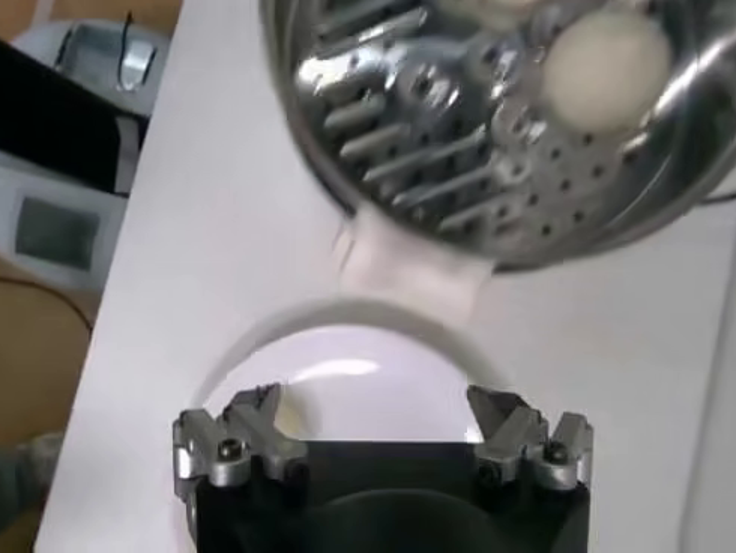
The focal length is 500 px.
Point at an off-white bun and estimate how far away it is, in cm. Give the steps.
Position in the image: (609, 57)
Edge pixels: (556, 40), (655, 100)
Size in pixels = √((655 − 556)² + (100 − 40)²) = 116 px
True size ≈ 7.3 cm
Depth = focal length × true size / size in pixels = 500 × 7.3 / 116 = 31.5 cm
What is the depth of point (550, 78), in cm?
32.7
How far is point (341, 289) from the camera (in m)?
0.487
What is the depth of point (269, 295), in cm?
48.7
